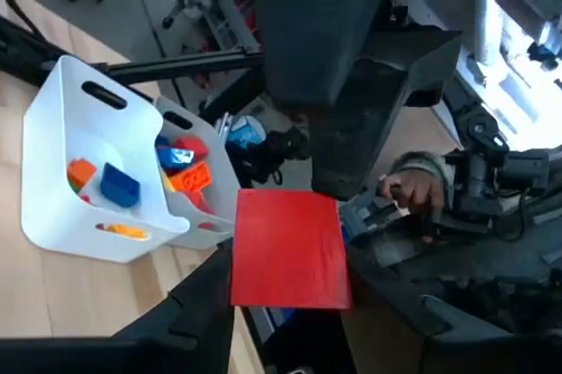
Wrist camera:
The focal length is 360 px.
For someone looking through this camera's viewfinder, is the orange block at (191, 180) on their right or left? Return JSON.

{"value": "left"}

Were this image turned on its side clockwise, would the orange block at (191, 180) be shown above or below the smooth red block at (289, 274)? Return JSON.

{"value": "above"}

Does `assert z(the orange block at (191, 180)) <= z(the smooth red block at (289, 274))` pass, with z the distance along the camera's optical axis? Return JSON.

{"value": "no"}

